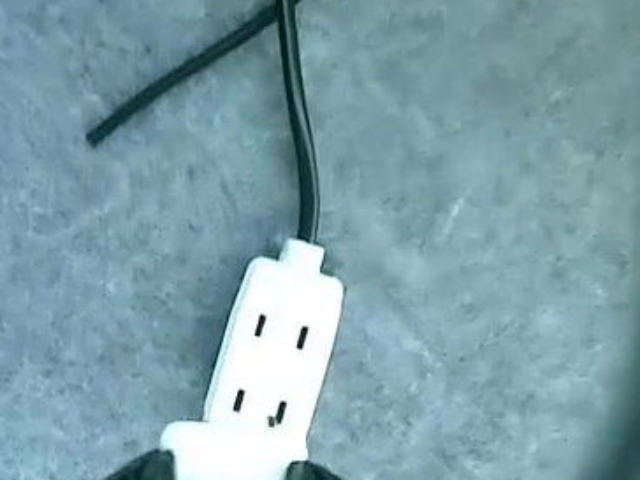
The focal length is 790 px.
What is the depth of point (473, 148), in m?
0.231
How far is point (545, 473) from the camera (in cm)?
24.4
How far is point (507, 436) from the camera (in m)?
0.241
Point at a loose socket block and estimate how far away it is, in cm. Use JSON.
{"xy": [278, 345], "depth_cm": 21.4}
